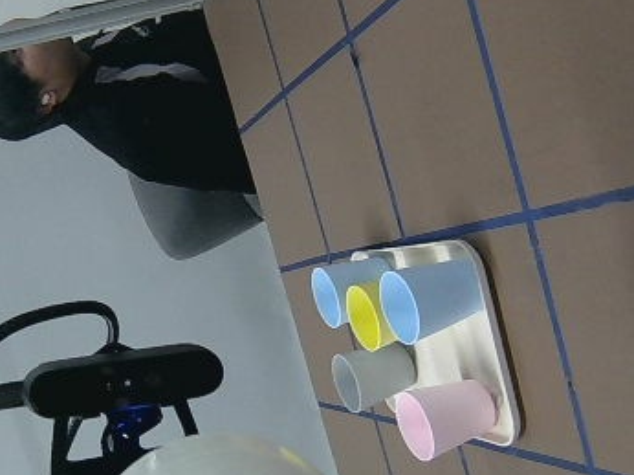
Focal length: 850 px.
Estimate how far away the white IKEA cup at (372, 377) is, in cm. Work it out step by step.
Physical size: about 9.9 cm
Endpoints: (336, 385), (415, 368)
Size in pixels = sqrt((415 - 336)^2 + (385 - 368)^2) = 81 px
Depth = focal length * physical size / size in pixels = 850 * 9.9 / 81 = 103.9 cm
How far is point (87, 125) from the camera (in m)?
1.608
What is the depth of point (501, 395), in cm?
86.9
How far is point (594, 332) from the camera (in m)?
0.707
